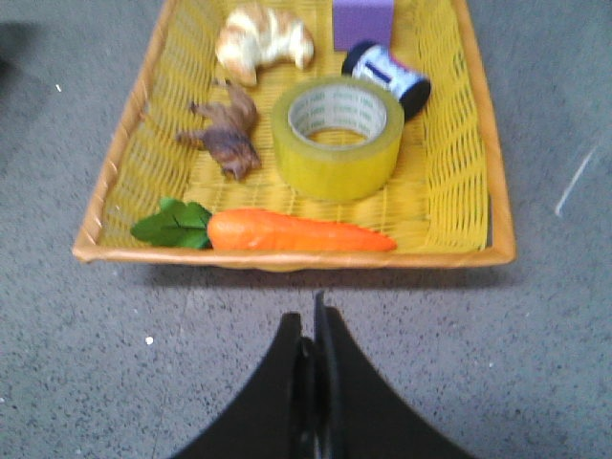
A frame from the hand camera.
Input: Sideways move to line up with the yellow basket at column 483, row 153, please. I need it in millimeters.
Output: 130 mm to the right, more or less.
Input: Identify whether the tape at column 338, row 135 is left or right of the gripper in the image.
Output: Right.
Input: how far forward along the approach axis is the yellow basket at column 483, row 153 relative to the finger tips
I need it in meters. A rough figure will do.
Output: The yellow basket at column 483, row 153: 0.25 m.
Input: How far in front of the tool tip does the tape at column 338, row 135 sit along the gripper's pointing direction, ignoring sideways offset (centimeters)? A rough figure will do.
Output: Close to 35 cm.
